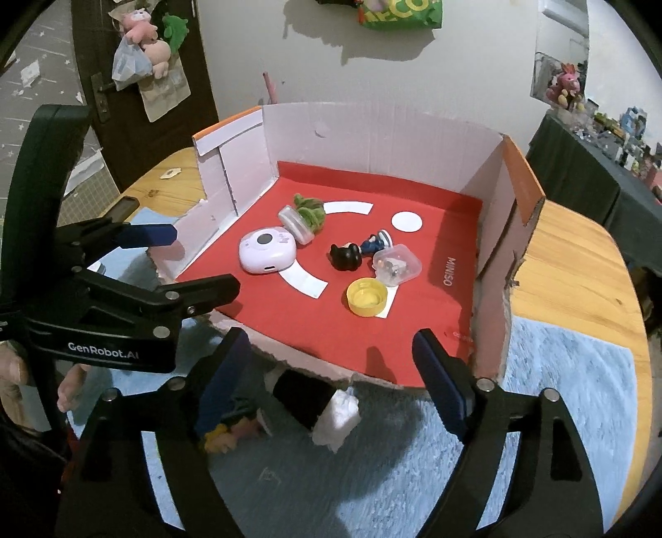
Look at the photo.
<question>Distance from camera: which is greater, the spot at pixel <221, 162> or the spot at pixel <491, 288>?</question>
<answer>The spot at pixel <221, 162></answer>
<question>How far back from the lens is the spot at pixel <502, 347>?</question>
<answer>0.109m</answer>
<question>the camera and the spot at pixel <332, 355> less than 0.3m apart?</question>
<answer>Yes</answer>
<question>Which one is less deep in the scene, the spot at pixel <180, 183> or the spot at pixel <191, 93>?</question>
<answer>The spot at pixel <180, 183></answer>
<question>I'd like the distance from the camera to the spot at pixel <420, 148>.</question>
<answer>0.230m</answer>
<question>In the actual world, the spot at pixel <502, 347> is how far from the spot at pixel <491, 288>?</question>
<answer>0.065m</answer>
